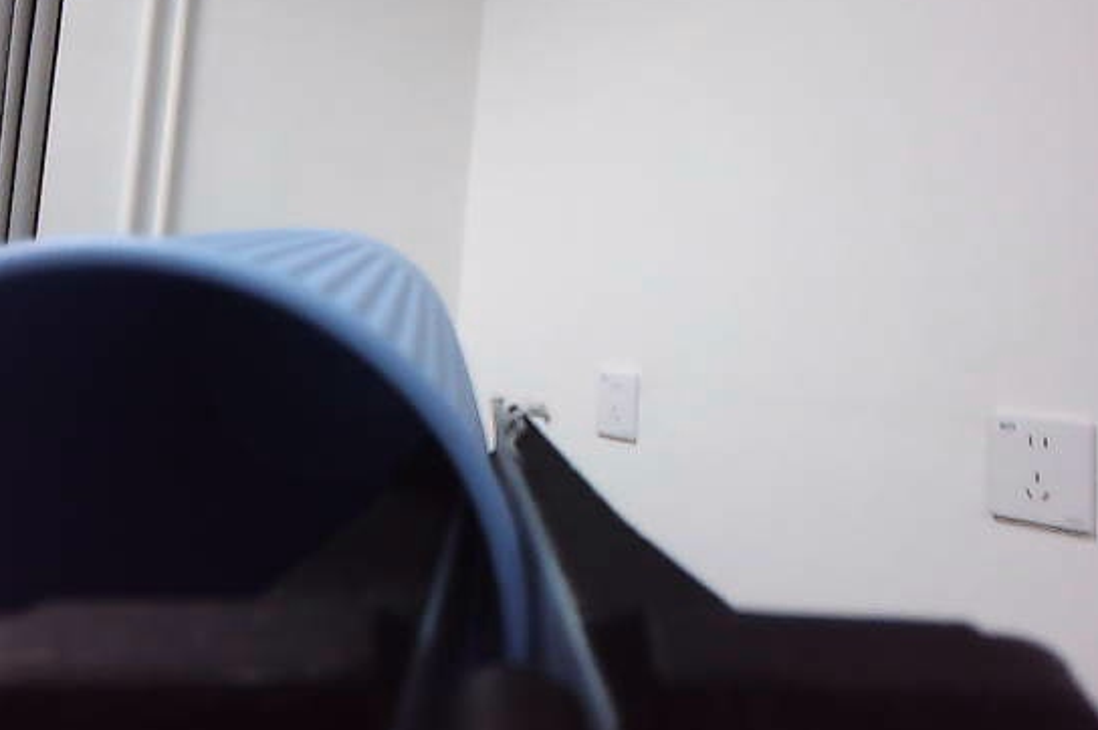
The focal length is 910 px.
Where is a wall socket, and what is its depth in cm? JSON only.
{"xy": [1040, 472], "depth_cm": 77.8}
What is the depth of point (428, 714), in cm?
8.1
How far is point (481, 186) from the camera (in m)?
1.453
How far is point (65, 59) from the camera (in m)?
1.253
